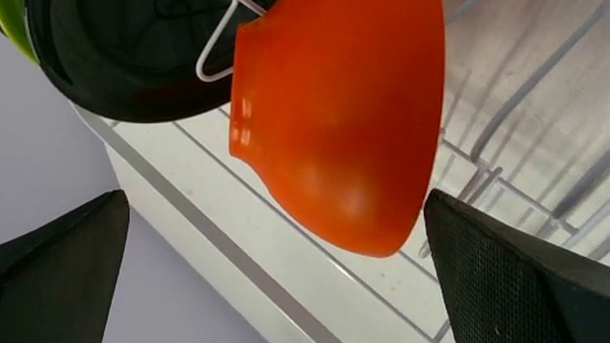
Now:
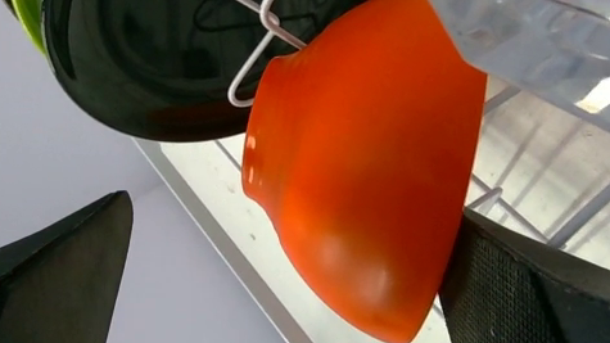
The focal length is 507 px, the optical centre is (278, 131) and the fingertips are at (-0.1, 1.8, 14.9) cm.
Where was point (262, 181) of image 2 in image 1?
[249, 139]
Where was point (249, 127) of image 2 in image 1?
[233, 90]
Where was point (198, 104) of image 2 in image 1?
[169, 85]
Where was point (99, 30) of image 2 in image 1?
[79, 18]
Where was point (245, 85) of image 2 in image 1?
[210, 62]
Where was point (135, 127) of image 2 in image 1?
[118, 111]
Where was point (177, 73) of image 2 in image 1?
[147, 58]
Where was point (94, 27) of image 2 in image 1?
[74, 16]
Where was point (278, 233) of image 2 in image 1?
[267, 184]
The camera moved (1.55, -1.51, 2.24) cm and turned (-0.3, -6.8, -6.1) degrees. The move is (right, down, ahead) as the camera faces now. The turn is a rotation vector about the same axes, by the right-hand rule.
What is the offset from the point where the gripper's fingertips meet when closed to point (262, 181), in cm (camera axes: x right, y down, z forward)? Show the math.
In image 1: (249, 139)
Lens distortion: small
Corrected for the turn = (249, 139) rotated by (0.3, 6.8, 6.1) degrees = (309, 136)
Parallax in x = 309 − 262 = 47 px
Pixels from centre = 309 − 278 = 31 px
Depth = (focal length × move right − pixels from centre × move ahead) ÷ parallax = (507 × 1.55 − 31 × 2.24) ÷ 47 = (785.85 − 69.44) ÷ 47 = 716.41 ÷ 47 = 15.2 cm
Right of the camera = (x − centre x) × depth ÷ focal length = (262 − 278) × 15.2 ÷ 507 = -0.5 cm
Down from the camera = (y − centre y) × depth ÷ focal length = (181 − 131) × 15.2 ÷ 507 = 1.5 cm
From the fingertips = (right, down, depth) − fingertips = (-0.5, 1.5, 15.2) − (-0.1, 1.8, 14.9) = (-0.4, -0.3, 0.3) cm
Between the fingers? yes
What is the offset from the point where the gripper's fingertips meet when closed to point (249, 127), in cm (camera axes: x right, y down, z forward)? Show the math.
In image 1: (233, 90)
Lens distortion: small
Corrected for the turn = (233, 90) rotated by (0.3, 6.8, 6.1) degrees = (298, 86)
Parallax in x = 298 − 249 = 49 px
Pixels from centre = 298 − 278 = 20 px
Depth = (focal length × move right − pixels from centre × move ahead) ÷ parallax = (507 × 1.55 − 20 × 2.24) ÷ 49 = (785.85 − 44.8) ÷ 49 = 741.05 ÷ 49 = 15.1 cm
Right of the camera = (x − centre x) × depth ÷ focal length = (249 − 278) × 15.1 ÷ 507 = -0.9 cm
Down from the camera = (y − centre y) × depth ÷ focal length = (127 − 131) × 15.1 ÷ 507 = -0.1 cm
From the fingertips = (right, down, depth) − fingertips = (-0.9, -0.1, 15.1) − (-0.1, 1.8, 14.9) = (-0.8, -1.9, 0.2) cm
Between the fingers? no
